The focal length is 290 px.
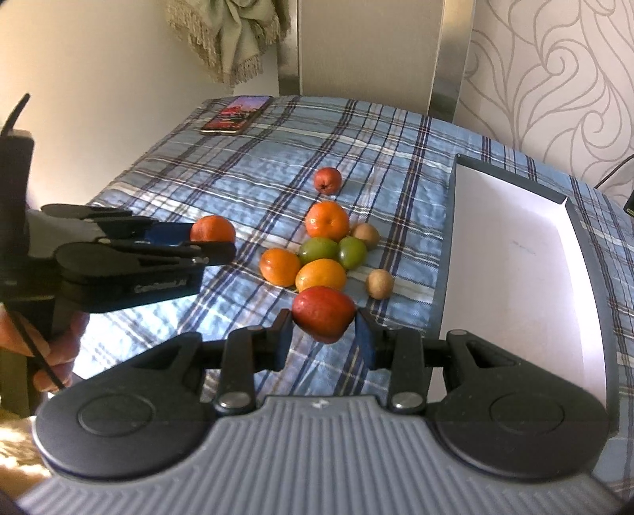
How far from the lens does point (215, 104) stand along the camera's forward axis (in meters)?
0.531

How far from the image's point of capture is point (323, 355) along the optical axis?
0.636 feet

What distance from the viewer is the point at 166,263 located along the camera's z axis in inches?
5.62

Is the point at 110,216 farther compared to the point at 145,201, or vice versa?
the point at 145,201

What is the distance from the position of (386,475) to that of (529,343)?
0.235 meters

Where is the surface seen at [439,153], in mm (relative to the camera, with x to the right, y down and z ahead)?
(175, -137, 400)

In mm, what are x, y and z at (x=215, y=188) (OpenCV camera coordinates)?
(-128, -68, 333)

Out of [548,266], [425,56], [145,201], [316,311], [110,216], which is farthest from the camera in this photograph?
[425,56]

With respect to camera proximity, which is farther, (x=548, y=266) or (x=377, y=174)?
(x=377, y=174)

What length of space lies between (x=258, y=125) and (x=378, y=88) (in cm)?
26.1

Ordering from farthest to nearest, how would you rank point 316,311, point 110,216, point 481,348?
point 110,216
point 316,311
point 481,348

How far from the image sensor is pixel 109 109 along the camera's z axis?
38.7 centimetres

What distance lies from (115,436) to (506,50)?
0.670 m

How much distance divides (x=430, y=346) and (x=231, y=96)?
0.625m

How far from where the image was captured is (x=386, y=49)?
46.4 cm

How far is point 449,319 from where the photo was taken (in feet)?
0.706

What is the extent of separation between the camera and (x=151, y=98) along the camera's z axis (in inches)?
17.97

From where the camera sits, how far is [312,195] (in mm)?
324

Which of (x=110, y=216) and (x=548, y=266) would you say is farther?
(x=548, y=266)

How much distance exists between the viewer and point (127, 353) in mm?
179

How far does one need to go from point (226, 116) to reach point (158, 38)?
238 millimetres

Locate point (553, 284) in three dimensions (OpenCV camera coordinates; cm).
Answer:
(24.3, 4.1, 23.6)

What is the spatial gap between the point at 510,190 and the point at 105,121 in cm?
65.2
